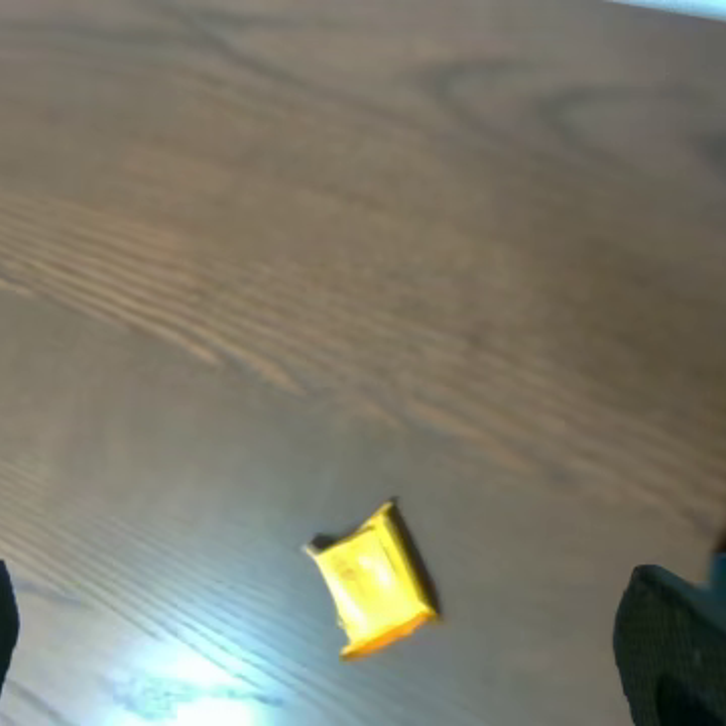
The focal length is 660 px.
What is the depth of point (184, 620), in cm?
41.7
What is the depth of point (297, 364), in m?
0.45
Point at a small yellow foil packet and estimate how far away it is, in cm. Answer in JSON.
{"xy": [368, 567], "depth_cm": 38.0}
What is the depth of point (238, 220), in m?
0.48
